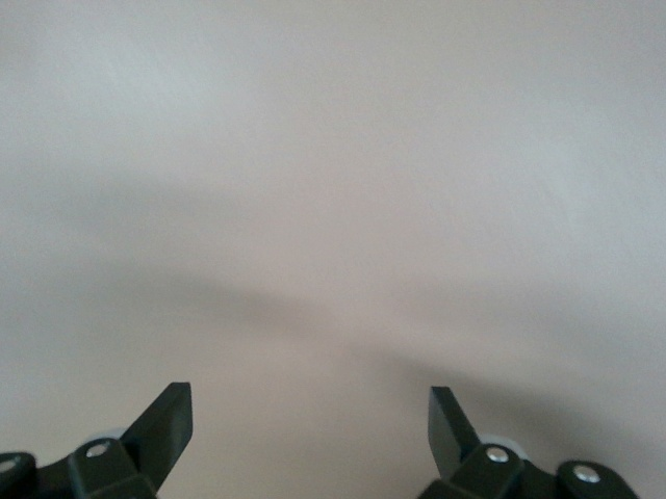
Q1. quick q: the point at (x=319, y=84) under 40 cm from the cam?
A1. yes

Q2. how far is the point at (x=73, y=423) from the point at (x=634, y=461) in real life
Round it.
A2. 46 cm

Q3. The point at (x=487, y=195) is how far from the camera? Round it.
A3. 29 cm

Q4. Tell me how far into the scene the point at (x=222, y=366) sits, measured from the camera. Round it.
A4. 32 cm

